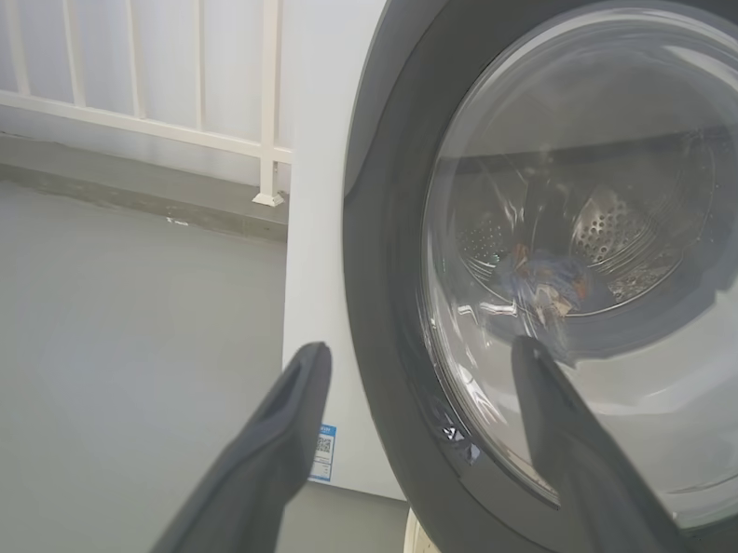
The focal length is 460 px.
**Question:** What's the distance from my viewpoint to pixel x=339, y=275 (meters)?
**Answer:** 0.480 m

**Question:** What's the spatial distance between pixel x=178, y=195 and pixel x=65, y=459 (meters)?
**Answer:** 0.791 m

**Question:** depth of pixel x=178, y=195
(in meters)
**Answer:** 1.289 m

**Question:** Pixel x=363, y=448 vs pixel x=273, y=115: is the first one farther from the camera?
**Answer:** no

